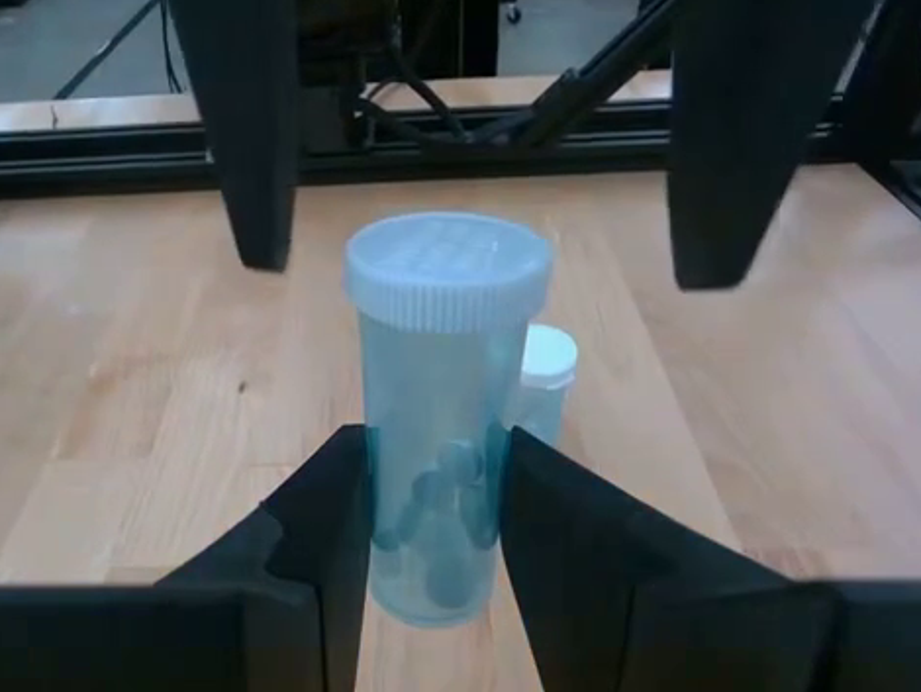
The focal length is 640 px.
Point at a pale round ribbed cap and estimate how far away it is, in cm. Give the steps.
Position in the image: (447, 271)
Opposite edges: (345, 272), (549, 272)
Apparent span = 549 − 345 = 204 px
Real span ≈ 2.4 cm
Depth = focal length × real span ÷ apparent span = 640 × 2.4 ÷ 204 = 7.5 cm
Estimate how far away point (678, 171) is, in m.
0.081
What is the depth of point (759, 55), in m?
0.066
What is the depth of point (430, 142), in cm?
43.1
